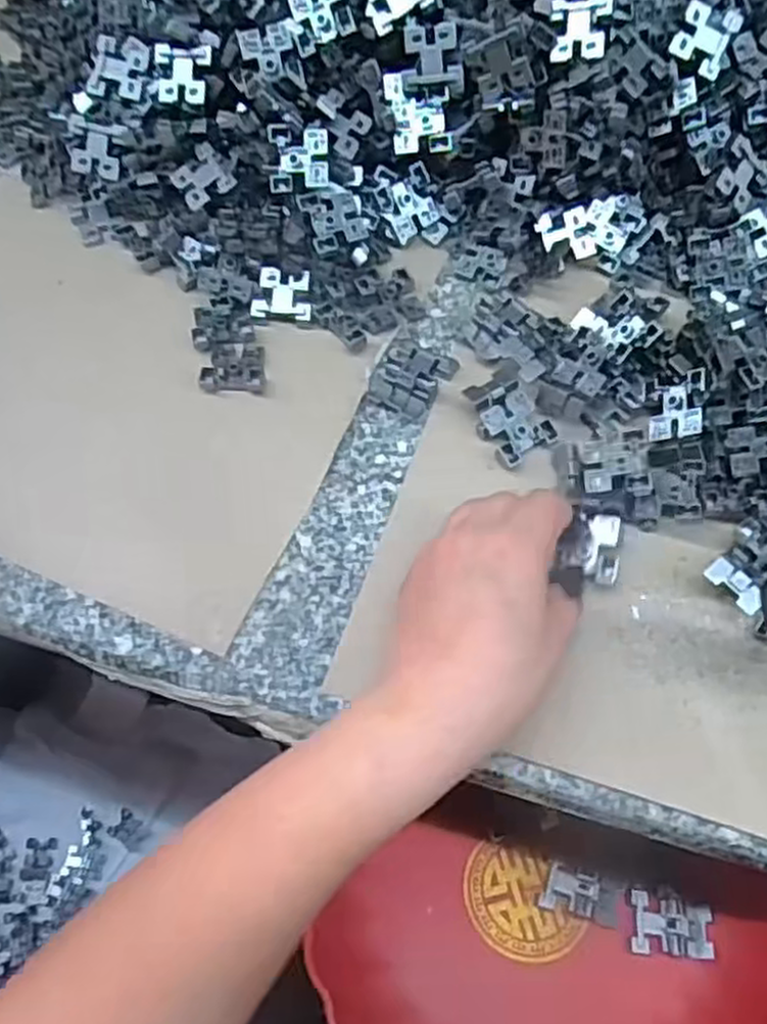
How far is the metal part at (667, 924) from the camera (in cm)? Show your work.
Edges: (633, 923), (712, 923)
True size ≈ 4.3 cm
Size in pixels = 712 - 633 = 79 px
Focal length ≈ 790 px
Distance from the camera = focal length * true size / size in pixels = 790 * 4.3 / 79 = 43.0 cm
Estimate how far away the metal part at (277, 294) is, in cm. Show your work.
Edges: (250, 305), (312, 305)
True size ≈ 3.3 cm
Size in pixels = 312 - 250 = 62 px
Distance from the camera = focal length * true size / size in pixels = 790 * 3.3 / 62 = 42.0 cm
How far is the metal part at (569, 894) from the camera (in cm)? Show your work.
Edges: (545, 883), (598, 902)
True size ≈ 3.1 cm
Size in pixels = sqrt((598 - 545)^2 + (902 - 883)^2) = 56 px
Distance from the camera = focal length * true size / size in pixels = 790 * 3.1 / 56 = 43.7 cm
